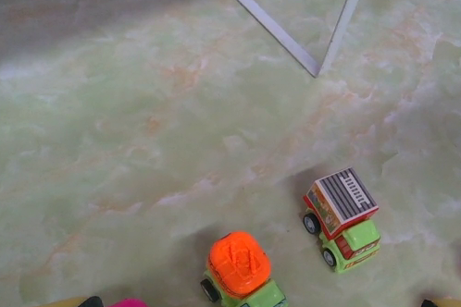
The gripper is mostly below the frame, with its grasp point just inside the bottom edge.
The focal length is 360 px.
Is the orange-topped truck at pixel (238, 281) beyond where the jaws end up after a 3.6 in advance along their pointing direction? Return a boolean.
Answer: False
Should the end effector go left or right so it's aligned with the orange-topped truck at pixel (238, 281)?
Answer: Left
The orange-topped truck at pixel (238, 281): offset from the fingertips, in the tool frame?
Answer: 0.5 in to the left, 2.0 in down, 2.2 in forward
